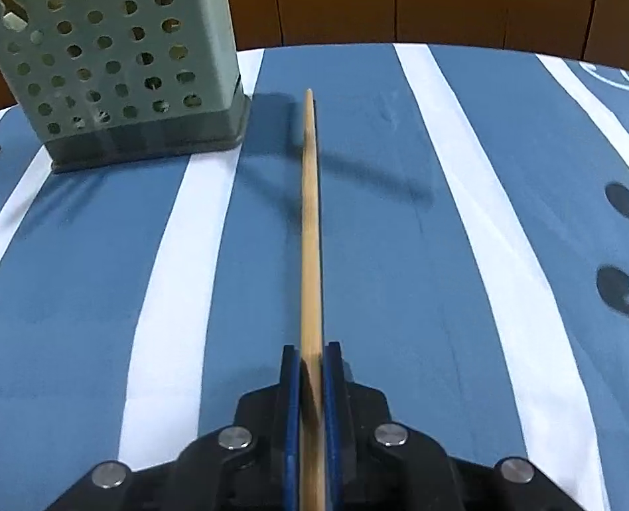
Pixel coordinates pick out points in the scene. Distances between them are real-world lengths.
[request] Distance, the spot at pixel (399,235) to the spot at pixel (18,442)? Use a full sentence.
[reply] In the real scene, the spot at pixel (399,235) and the spot at pixel (18,442) are separated by 0.176 m, point to point.
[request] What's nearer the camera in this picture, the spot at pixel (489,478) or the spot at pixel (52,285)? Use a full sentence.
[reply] Out of the spot at pixel (489,478) and the spot at pixel (52,285), closest to the camera is the spot at pixel (489,478).
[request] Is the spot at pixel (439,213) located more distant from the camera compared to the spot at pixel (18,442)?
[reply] yes
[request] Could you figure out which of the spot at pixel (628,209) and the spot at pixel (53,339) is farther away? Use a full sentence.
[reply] In terms of distance to the camera, between the spot at pixel (628,209) and the spot at pixel (53,339) the larger belongs to the spot at pixel (628,209).
